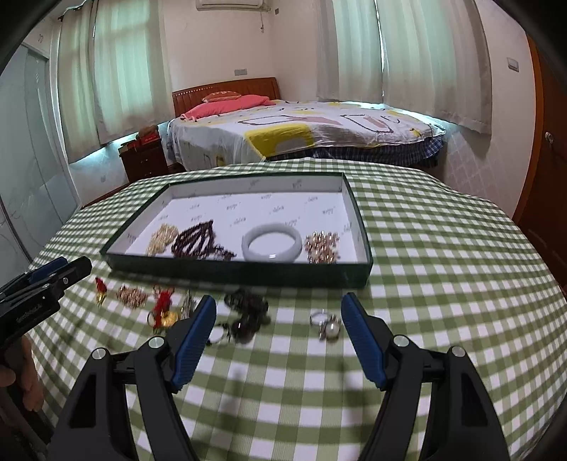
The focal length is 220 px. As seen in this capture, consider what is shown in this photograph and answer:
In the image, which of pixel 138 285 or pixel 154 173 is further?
pixel 154 173

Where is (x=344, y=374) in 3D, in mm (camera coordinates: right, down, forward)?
(50, 97, 134)

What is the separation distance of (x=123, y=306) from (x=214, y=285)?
11.6 centimetres

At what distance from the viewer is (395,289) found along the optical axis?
0.620 feet

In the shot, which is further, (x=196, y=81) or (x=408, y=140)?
(x=196, y=81)

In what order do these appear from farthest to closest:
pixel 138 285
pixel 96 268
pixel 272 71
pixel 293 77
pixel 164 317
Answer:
pixel 272 71, pixel 293 77, pixel 96 268, pixel 138 285, pixel 164 317

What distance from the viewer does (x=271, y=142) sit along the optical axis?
575 millimetres

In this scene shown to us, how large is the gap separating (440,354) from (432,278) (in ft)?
0.544

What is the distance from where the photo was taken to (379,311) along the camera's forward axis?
0.567ft

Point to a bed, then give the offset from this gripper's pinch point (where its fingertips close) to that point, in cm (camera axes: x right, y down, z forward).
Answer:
(319, 135), offset (13.5, -38.6, 50.2)

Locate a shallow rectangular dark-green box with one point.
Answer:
[248, 273]

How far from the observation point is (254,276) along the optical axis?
0.201 m

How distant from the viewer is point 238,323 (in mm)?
165

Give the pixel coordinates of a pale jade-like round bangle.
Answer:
[272, 243]

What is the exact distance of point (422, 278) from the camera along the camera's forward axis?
19.3 cm

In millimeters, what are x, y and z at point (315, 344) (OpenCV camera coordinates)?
(30, 80, 158)

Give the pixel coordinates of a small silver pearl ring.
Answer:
(328, 326)

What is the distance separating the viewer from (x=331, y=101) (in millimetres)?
1768

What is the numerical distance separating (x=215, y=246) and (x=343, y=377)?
0.673 feet

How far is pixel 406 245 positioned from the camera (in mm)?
236

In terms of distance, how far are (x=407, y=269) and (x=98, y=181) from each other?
2860 mm
